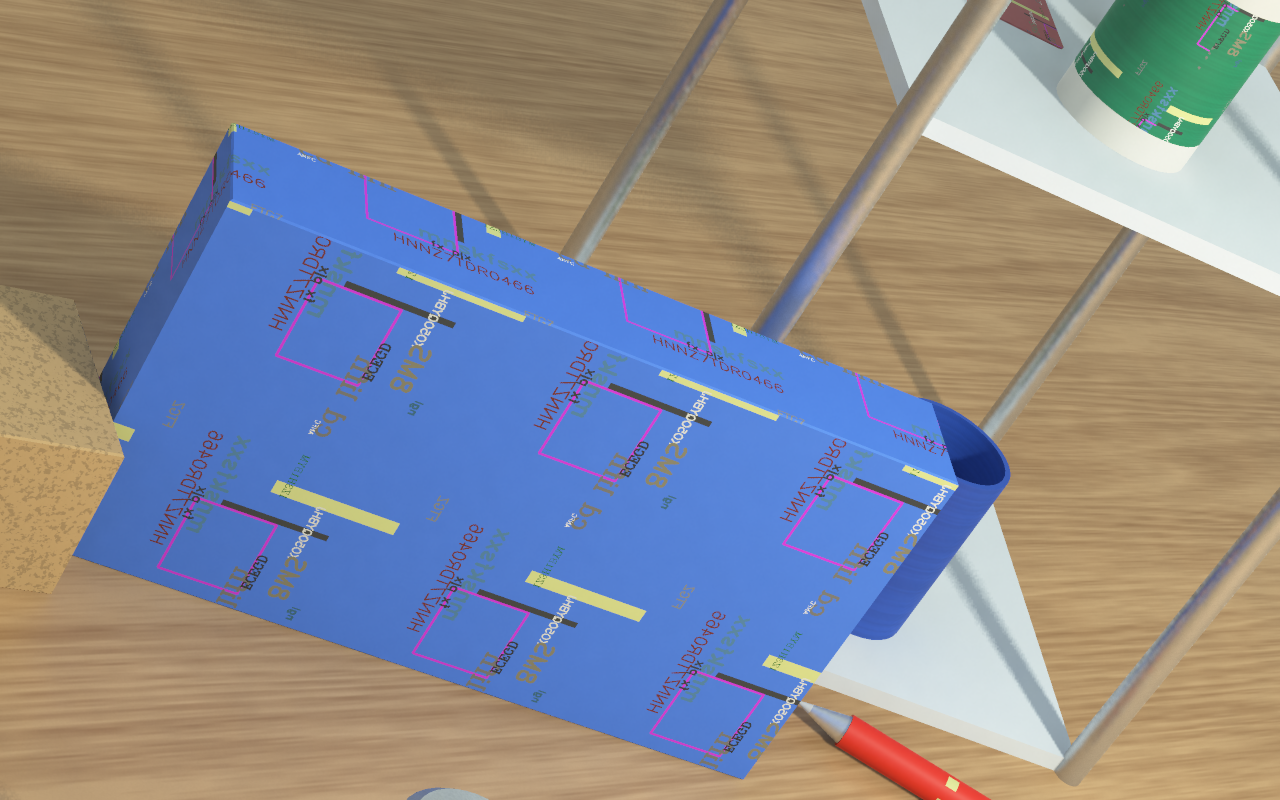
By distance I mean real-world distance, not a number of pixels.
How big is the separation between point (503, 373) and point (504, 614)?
0.410 ft

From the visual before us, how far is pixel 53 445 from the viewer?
3.500 feet

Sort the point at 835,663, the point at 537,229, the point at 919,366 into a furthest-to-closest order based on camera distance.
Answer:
the point at 919,366, the point at 537,229, the point at 835,663

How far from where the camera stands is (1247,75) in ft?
4.096

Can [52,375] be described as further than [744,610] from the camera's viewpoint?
No

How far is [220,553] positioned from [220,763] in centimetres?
9.9

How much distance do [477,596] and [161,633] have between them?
134 millimetres

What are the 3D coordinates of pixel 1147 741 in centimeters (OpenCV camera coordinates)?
(26.7, 17.9, 147.0)

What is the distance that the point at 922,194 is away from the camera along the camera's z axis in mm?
1895

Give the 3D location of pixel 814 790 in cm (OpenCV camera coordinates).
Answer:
(8.0, 17.9, 128.2)

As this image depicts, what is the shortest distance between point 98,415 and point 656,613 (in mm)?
256

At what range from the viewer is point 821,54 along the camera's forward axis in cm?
200.3

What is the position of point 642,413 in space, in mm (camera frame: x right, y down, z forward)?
(1, 5, 1133)

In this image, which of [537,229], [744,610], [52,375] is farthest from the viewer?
[537,229]

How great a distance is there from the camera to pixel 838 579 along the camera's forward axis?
47.08 inches

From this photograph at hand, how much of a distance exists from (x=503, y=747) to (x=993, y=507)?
46.5 centimetres

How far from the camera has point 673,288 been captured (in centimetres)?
160.1

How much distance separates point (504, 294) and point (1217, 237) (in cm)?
33.7

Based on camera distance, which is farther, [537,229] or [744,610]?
[537,229]

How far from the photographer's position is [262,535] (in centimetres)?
114.9

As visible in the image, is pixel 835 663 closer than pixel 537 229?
Yes

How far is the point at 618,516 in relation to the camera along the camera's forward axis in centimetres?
116.3

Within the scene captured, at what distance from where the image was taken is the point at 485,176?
1.592 meters
